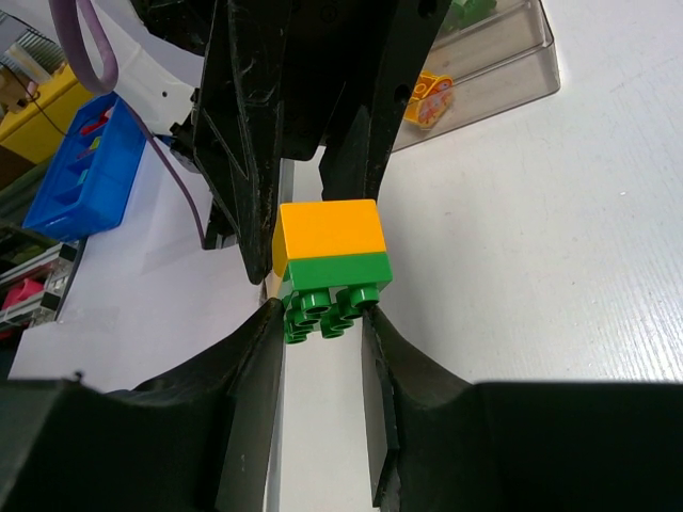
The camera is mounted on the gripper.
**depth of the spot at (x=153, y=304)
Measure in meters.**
Maybe 0.636 m.

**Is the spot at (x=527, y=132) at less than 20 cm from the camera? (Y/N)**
N

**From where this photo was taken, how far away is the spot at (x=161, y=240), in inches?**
Maybe 27.8 in.

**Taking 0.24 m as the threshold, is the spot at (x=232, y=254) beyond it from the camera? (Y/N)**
Y

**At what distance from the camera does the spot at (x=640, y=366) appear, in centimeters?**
The camera is 29.4 cm from the spot at (x=640, y=366).

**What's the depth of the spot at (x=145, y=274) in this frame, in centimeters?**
Close to 68.5 cm.

